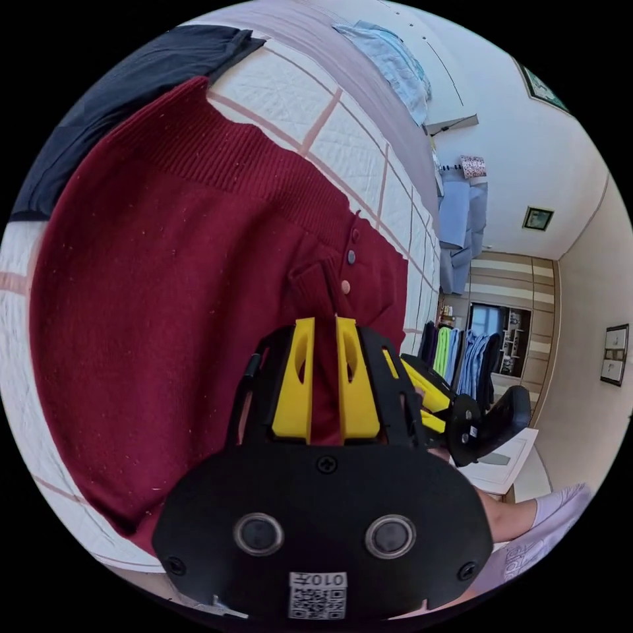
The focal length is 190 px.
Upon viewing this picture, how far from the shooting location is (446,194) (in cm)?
173.1

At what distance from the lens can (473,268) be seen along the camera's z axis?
362.7 centimetres

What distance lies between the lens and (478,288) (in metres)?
3.606

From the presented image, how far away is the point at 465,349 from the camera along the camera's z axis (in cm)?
70.5

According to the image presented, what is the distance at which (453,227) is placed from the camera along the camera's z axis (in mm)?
1707

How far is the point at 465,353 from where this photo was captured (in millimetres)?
702
